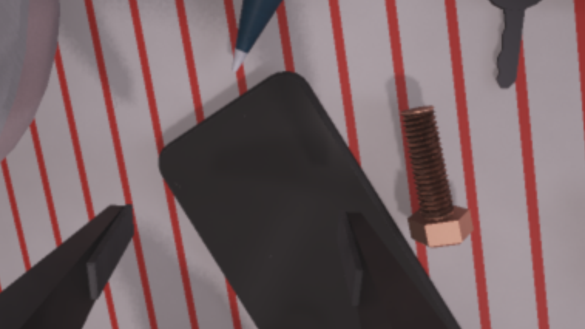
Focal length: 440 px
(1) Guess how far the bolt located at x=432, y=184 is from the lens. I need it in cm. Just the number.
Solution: 15.5
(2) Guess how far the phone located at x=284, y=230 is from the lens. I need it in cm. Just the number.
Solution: 17.6
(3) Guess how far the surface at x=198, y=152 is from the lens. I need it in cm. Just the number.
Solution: 17.5
